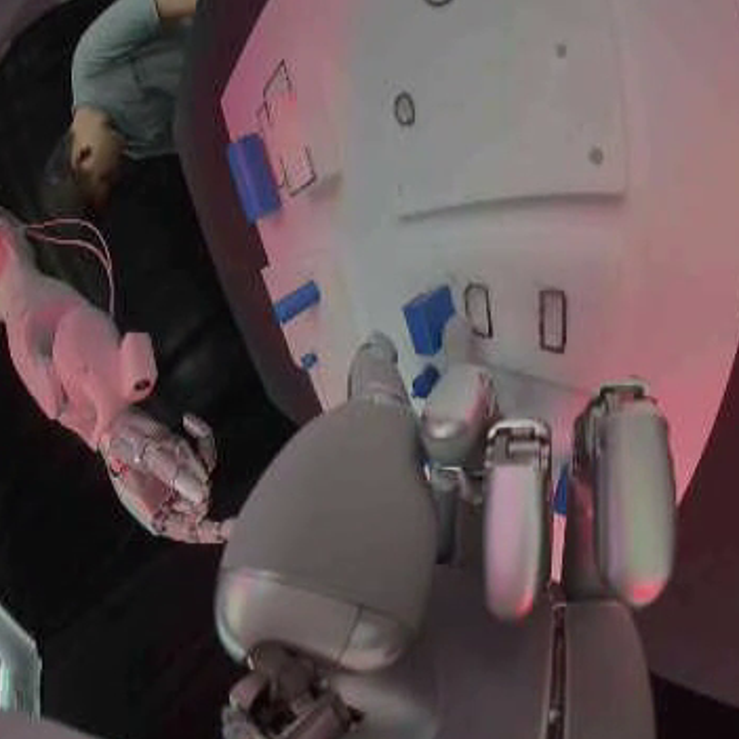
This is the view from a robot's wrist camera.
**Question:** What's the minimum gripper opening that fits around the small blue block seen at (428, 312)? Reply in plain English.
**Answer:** In reality, the small blue block seen at (428, 312) is 24 millimetres wide.

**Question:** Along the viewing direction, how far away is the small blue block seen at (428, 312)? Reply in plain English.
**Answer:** The camera depth at the small blue block seen at (428, 312) is 140 millimetres.

